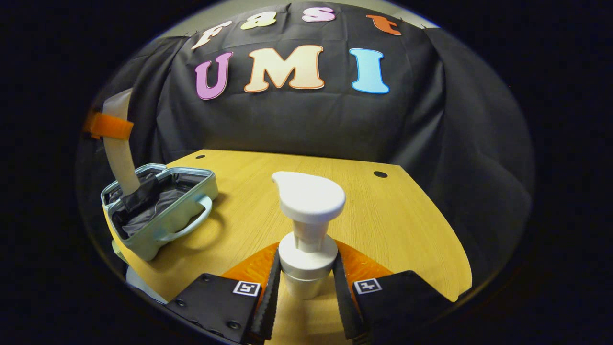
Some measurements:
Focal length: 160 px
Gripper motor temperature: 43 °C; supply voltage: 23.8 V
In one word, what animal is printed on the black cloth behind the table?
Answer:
None
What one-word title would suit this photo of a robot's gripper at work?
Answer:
Grasping
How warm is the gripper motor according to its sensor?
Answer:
43 °C
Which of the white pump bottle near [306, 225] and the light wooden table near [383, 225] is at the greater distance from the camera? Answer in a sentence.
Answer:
The light wooden table is further away.
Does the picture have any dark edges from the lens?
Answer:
Yes, the fisheye view fades to black around the edges.
